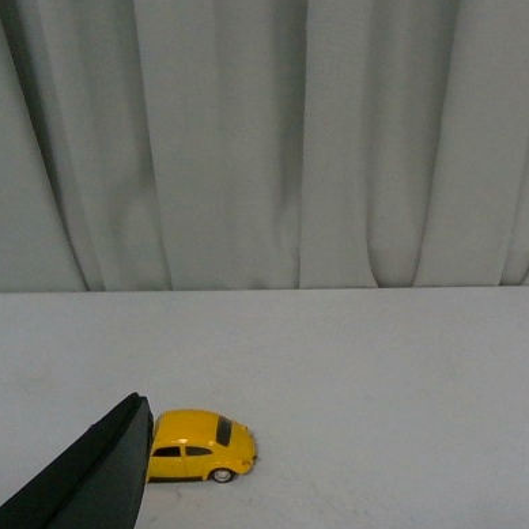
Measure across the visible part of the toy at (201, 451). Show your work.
Physical size ≈ 4.8 cm
Endpoints: (201, 410), (201, 479)
Apparent size = 479 − 410 = 69 px
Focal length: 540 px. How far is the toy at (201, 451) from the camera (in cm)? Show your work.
Distance from the camera = focal length × physical size ÷ apparent size = 540 × 4.8 ÷ 69 = 37.6 cm
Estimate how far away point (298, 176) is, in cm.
54.3
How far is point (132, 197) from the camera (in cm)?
55.8
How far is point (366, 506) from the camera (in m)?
0.384
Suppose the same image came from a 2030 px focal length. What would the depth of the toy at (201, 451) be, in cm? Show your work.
Distance from the camera = focal length × physical size ÷ apparent size = 2030 × 4.8 ÷ 69 = 141.2 cm
